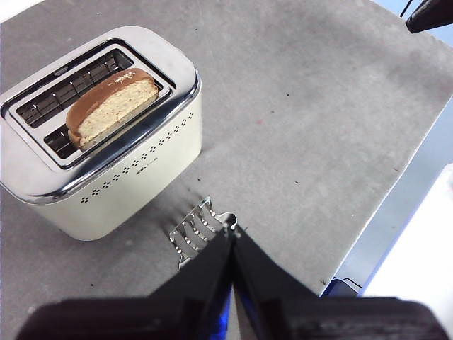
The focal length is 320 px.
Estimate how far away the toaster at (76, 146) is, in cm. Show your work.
Real size ≈ 25.0 cm
Opposite edges: (15, 196), (188, 58)
Size in pixels = √((188 - 15)² + (196 - 58)²) = 221 px
Distance = focal length × real size / size in pixels = 320 × 25.0 / 221 = 36.2 cm
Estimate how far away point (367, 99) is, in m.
0.641
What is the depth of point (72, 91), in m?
0.404
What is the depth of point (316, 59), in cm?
68.1
